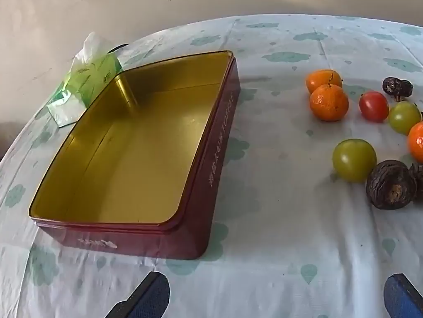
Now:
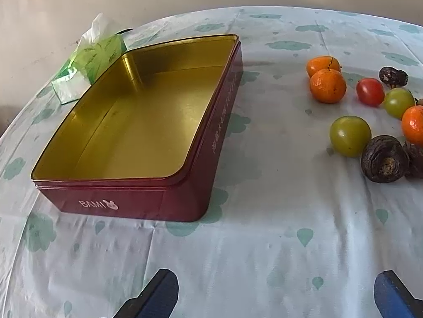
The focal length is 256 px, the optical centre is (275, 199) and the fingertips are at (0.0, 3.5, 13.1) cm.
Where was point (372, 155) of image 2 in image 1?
[377, 183]
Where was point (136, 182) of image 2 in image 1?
[132, 226]
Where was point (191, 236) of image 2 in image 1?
[192, 275]
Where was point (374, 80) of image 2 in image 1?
[377, 94]
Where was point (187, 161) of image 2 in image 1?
[181, 205]
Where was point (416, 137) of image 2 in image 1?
out of view
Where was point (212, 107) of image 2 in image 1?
[208, 134]
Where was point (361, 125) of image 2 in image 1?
[366, 149]
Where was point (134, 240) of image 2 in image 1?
[135, 278]
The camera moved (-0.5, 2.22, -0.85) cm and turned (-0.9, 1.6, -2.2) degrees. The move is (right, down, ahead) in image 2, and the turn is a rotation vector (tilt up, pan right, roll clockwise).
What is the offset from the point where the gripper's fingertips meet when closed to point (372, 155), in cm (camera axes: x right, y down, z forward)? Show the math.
Same point in image 1: (377, 183)
Lens distortion: too large to triangulate
Depth ≈ 18.5 cm
Right of the camera ≈ 7.5 cm
Down from the camera ≈ -3.4 cm
From the fingertips = (right, down, depth) - fingertips = (7.5, -3.4, 18.5) - (0.0, 3.5, 13.1) = (7.5, -6.9, 5.4) cm
Between the fingers? no
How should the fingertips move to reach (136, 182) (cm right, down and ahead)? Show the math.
Same point in image 1: (132, 226)
Lens distortion: too large to triangulate
Depth ≈ 14.8 cm
Right of the camera ≈ -9.0 cm
Down from the camera ≈ -1.1 cm
From the fingertips = (right, down, depth) - fingertips = (-9.0, -1.1, 14.8) - (0.0, 3.5, 13.1) = (-9.0, -4.6, 1.7) cm
Between the fingers? no
